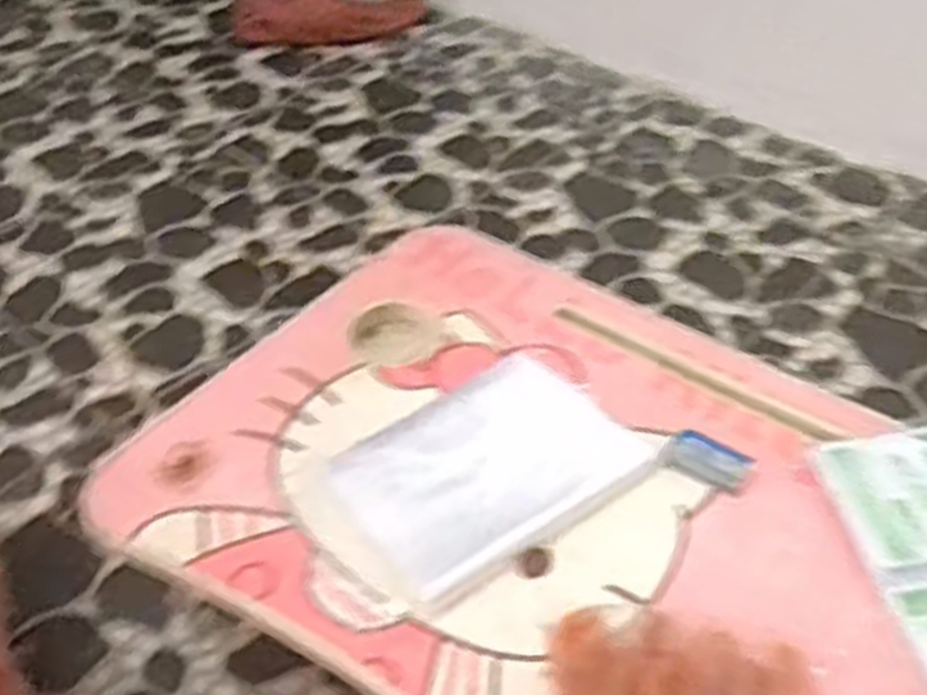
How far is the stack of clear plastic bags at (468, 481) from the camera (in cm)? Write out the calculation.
Endpoints: (355, 552), (593, 399)
Actual size ≈ 19.0 cm
Apparent size = sqrt((593 - 355)^2 + (552 - 399)^2) = 283 px
Focal length ≈ 1030 px
Depth = focal length * actual size / apparent size = 1030 * 19.0 / 283 = 69.2 cm
